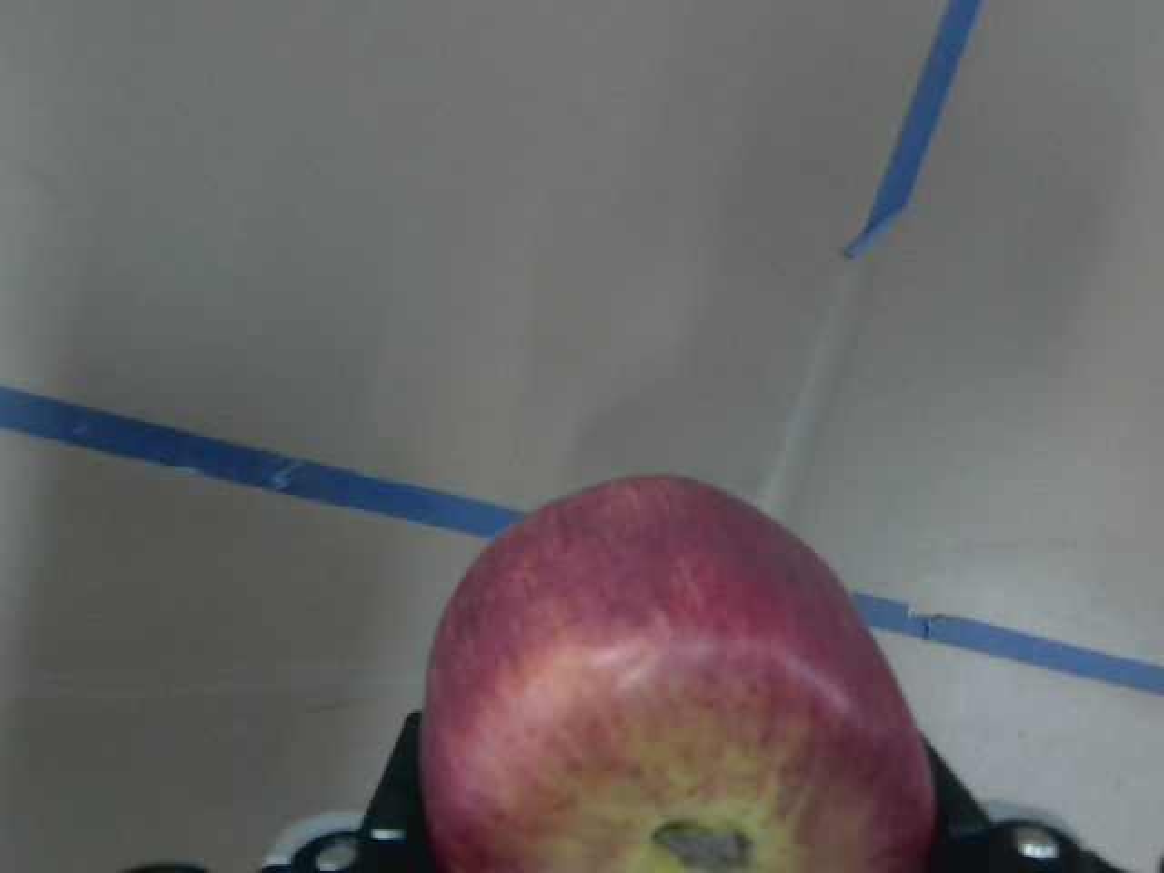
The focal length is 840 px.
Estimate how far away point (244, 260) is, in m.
0.209
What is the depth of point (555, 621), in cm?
12.3
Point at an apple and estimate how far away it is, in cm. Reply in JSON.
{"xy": [661, 692], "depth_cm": 11.5}
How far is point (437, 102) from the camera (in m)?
0.211
